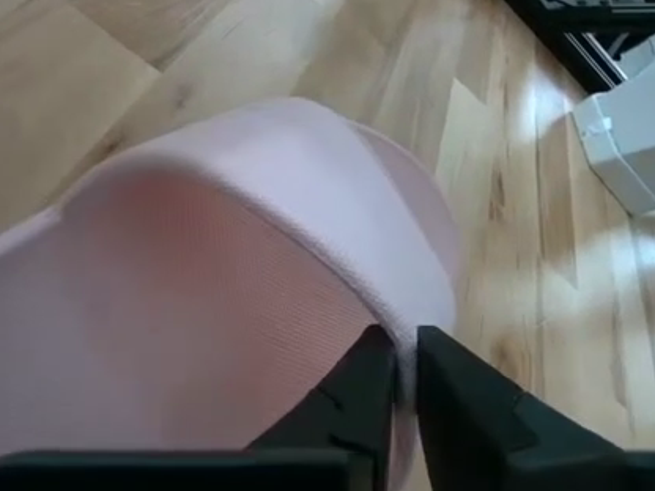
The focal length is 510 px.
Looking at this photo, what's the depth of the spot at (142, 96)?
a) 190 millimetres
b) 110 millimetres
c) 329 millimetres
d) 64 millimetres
a) 190 millimetres
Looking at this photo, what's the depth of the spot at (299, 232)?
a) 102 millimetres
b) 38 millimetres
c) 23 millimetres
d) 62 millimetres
a) 102 millimetres
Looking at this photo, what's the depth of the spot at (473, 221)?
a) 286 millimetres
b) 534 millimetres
a) 286 millimetres
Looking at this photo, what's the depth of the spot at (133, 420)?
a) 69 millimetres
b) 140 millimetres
b) 140 millimetres
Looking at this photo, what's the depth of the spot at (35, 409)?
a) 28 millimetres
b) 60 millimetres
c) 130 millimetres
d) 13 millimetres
c) 130 millimetres
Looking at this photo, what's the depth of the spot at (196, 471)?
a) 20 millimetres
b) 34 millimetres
b) 34 millimetres
